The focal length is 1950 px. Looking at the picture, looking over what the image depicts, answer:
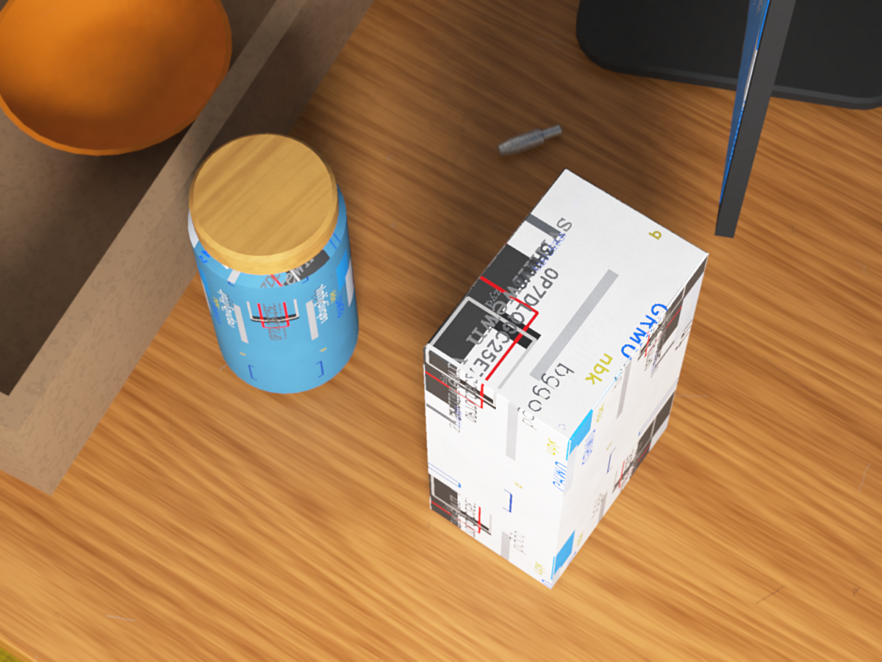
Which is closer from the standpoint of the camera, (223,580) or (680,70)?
(223,580)

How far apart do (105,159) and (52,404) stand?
16.7 centimetres

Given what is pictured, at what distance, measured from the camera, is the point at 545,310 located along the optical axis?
73.7cm

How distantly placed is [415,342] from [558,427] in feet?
0.714

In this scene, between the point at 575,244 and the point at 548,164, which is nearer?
the point at 575,244

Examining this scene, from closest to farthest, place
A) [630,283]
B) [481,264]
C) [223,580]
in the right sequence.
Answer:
[630,283] < [223,580] < [481,264]

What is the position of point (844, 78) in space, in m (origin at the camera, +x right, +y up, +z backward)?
(0.202, 0.126, -0.974)

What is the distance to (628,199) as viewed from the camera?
3.139 feet

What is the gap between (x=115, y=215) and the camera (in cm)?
95.3

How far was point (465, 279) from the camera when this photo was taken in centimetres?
93.9

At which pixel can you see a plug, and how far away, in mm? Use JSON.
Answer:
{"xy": [528, 140], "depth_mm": 962}

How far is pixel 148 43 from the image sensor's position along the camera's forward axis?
3.251 feet

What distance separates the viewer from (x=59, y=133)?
959mm

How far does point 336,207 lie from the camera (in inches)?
31.74

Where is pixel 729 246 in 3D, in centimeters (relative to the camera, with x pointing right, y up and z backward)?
(14.0, 4.1, -94.5)

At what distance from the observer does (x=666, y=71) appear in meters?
0.978

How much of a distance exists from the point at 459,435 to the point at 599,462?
0.195ft

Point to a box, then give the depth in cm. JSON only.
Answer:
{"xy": [557, 374], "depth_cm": 72.6}

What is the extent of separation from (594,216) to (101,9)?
35.7 cm
